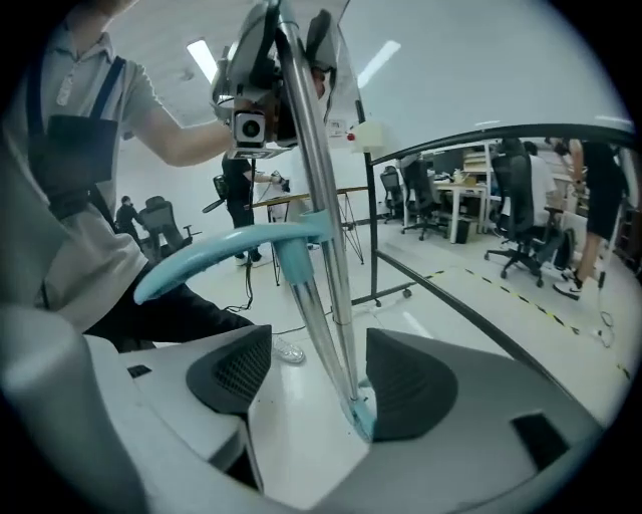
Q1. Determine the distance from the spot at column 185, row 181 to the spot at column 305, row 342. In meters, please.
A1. 3.607 meters

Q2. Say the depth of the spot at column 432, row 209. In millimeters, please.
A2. 1702 millimeters

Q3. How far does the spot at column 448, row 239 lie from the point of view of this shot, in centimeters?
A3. 169.5 centimeters

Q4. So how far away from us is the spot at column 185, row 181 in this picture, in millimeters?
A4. 2308 millimeters

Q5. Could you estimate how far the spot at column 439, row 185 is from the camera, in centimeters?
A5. 154.3 centimeters

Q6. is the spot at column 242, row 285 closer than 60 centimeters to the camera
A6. No

